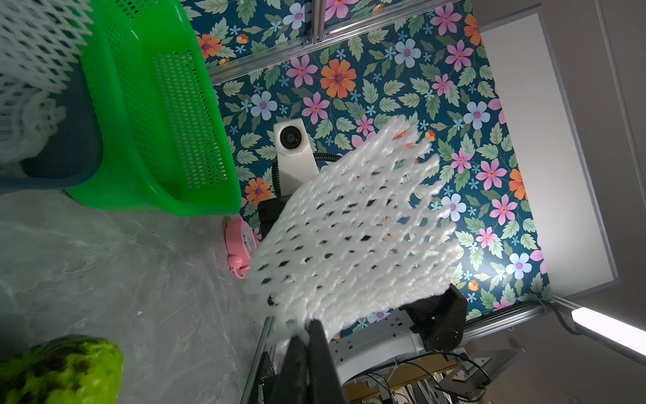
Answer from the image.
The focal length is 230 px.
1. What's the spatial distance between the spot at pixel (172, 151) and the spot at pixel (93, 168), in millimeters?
277 millimeters
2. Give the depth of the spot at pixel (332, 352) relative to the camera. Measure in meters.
0.450 meters
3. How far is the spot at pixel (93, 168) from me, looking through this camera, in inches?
6.9 inches
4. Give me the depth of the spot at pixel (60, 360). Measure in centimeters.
12.7 centimeters
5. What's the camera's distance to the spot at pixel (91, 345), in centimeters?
14.0 centimeters
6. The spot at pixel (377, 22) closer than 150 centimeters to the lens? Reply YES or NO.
YES
